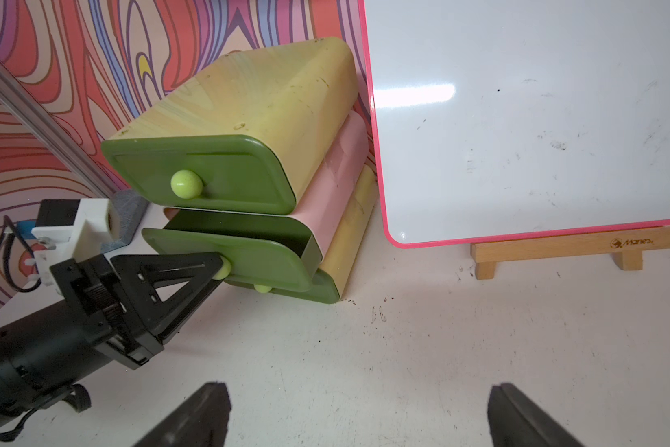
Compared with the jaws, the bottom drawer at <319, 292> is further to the left in the image.
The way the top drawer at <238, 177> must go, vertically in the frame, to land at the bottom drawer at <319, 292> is down.
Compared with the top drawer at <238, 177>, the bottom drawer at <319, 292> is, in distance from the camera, farther.
